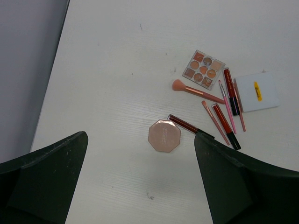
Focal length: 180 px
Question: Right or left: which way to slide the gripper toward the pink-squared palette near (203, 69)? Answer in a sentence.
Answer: In this image, the pink-squared palette near (203, 69) sits on the gripper's right.

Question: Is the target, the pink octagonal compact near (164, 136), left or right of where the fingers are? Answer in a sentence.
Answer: With the gripper as reference, the pink octagonal compact near (164, 136) sits to the right.

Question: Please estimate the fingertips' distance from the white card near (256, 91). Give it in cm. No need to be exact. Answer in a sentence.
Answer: The Euclidean distance from the gripper fingertips to the white card near (256, 91) is 33 centimeters.

